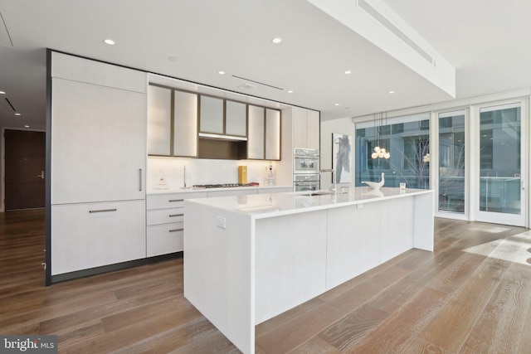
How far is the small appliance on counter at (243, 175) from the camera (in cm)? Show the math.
Edges: (242, 165), (242, 184)
True span ≈ 36.7 cm
Span in pixels = 184 − 165 = 19 px
Focal length ≈ 270 px
Depth = focal length × true span ÷ span in pixels = 270 × 36.7 ÷ 19 = 521.5 cm
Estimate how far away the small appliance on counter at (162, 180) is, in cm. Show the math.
Edges: (162, 170), (162, 189)
True span ≈ 30.5 cm
Span in pixels = 189 − 170 = 19 px
Depth = focal length × true span ÷ span in pixels = 270 × 30.5 ÷ 19 = 433.4 cm
